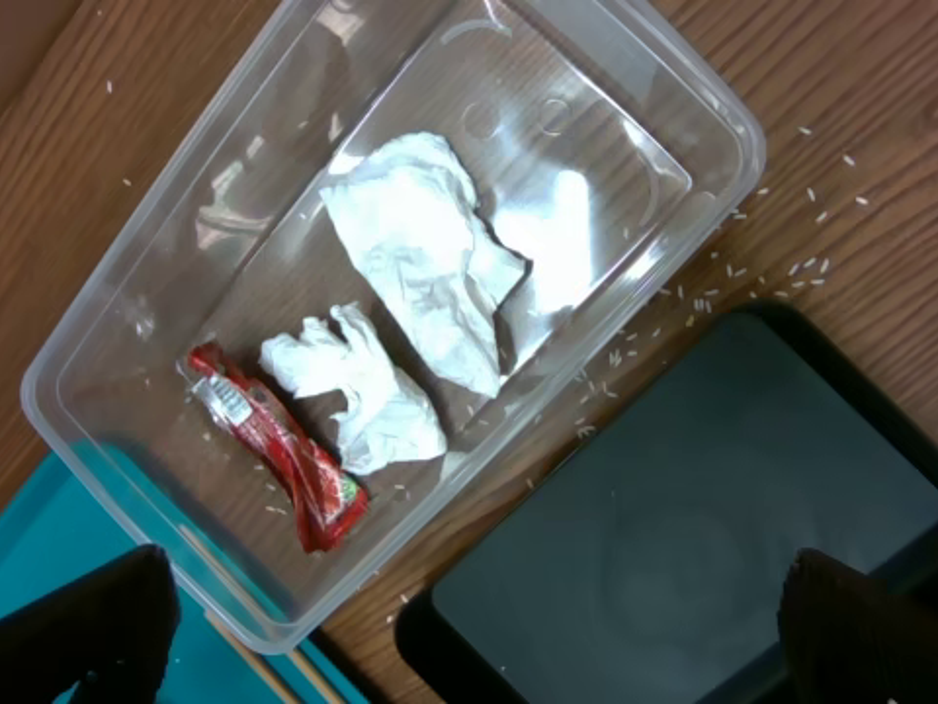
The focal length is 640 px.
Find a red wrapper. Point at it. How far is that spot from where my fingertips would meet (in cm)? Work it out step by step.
Where the fingertips would meet: pixel (473, 582), depth ≈ 9.5 cm
Red wrapper: pixel (249, 411), depth ≈ 36.2 cm
Forward = object depth - fingertip depth = 36.2 - 9.5 = 26.7 cm
Right of the fingertips ≈ -12.9 cm
Down from the fingertips ≈ 0.1 cm
Straight-line distance = √(forward² + right² + down²) = √(26.7² + (-12.9)² + 0.1²) = 29.7 cm
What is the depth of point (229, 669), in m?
0.420
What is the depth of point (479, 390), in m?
0.325
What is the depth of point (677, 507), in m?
0.339
